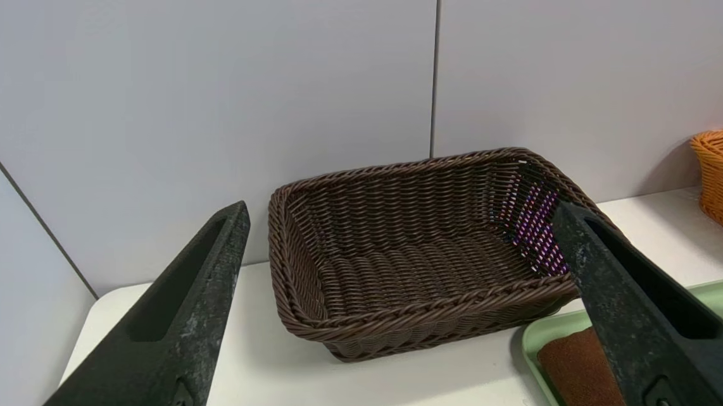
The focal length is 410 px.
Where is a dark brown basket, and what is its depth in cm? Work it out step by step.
Location: (417, 264)
Edge pixels: (423, 161), (456, 339)
Size in pixels = sqrt((456 - 423)**2 + (339 - 161)**2) = 181 px
Real size ~ 18.8 cm
Distance = focal length * real size / size in pixels = 410 * 18.8 / 181 = 42.6 cm
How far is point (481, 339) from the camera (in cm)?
39.3
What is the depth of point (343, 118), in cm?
40.2
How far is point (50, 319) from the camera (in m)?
0.406
